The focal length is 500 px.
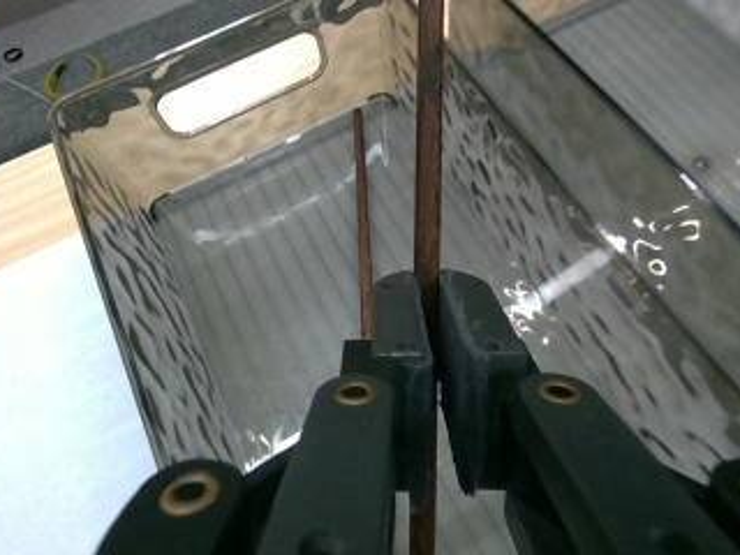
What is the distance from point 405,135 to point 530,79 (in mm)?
76

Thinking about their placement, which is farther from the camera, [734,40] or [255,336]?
[734,40]

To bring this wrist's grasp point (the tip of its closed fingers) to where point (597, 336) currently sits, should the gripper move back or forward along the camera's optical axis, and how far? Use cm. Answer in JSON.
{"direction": "forward", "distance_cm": 8.8}

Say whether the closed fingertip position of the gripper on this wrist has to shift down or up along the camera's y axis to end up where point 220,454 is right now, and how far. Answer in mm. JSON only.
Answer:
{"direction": "down", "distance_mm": 59}

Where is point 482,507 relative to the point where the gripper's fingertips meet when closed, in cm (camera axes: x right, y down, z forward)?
(3.1, 8.2, 8.1)

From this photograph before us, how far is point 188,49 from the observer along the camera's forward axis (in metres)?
0.212

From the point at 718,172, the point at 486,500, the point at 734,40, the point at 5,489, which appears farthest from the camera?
the point at 734,40

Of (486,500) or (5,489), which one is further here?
(5,489)

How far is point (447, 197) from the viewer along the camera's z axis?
25.3cm

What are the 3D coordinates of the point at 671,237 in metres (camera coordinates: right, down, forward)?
(0.111, -0.015, 0.180)

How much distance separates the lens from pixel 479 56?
245 mm

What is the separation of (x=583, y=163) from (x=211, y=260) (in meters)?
0.180

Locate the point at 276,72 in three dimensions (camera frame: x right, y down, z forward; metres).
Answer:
(-0.045, -0.099, 0.245)

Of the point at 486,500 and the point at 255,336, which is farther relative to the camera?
the point at 255,336

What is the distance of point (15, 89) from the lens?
4.265ft

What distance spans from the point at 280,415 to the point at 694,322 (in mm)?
173

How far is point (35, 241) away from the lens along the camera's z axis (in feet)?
0.965

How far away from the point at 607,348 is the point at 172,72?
21.6 cm

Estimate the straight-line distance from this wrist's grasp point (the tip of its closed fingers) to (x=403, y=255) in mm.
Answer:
131

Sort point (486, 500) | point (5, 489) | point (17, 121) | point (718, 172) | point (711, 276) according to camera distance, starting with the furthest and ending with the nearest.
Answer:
point (17, 121) → point (718, 172) → point (5, 489) → point (486, 500) → point (711, 276)

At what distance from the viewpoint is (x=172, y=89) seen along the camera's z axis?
0.735 feet

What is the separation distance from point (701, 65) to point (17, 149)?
1.399 metres

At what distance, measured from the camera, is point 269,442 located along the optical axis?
0.214 m

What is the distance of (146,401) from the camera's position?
6.03 inches

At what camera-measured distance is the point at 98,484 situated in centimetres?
21.7

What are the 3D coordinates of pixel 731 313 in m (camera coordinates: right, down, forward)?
(0.126, 0.012, 0.169)

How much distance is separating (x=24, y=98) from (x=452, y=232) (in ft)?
4.747
